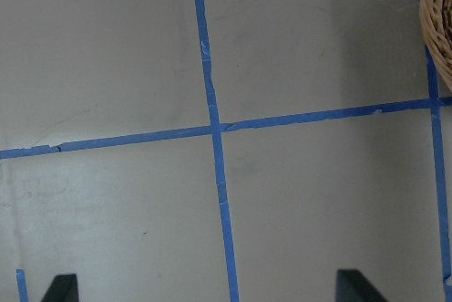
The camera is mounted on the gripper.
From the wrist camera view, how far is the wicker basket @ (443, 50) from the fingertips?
35.1 cm
